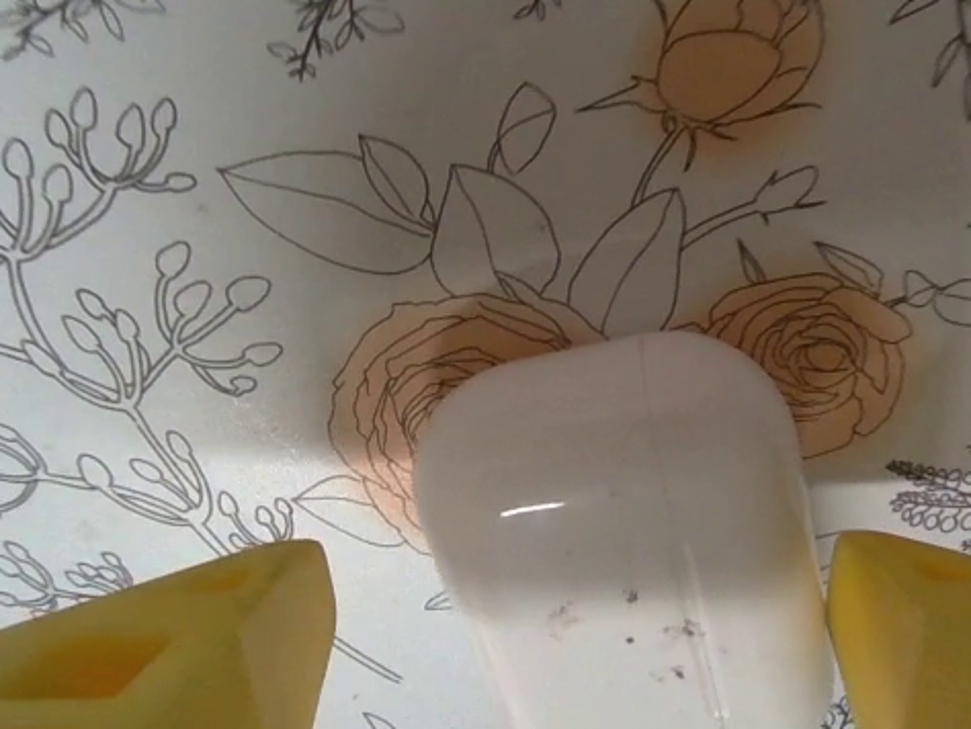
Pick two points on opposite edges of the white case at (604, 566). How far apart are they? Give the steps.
True size ~ 4.3 cm
Opposite edges: (452, 592), (814, 532)
Size in pixels = sqrt((814 - 452)**2 + (592 - 532)**2) = 367 px
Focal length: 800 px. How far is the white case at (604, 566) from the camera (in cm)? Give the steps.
Depth = focal length * true size / size in pixels = 800 * 4.3 / 367 = 9.4 cm
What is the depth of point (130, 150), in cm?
9.3
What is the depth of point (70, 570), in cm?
11.6
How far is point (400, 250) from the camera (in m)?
0.096
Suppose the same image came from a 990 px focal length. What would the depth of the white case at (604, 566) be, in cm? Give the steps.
Depth = focal length * true size / size in pixels = 990 * 4.3 / 367 = 11.6 cm
